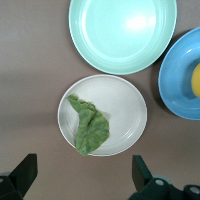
Is the lettuce at pixel [90, 127] positioned less than 20 inches from the arm's fingertips?
yes
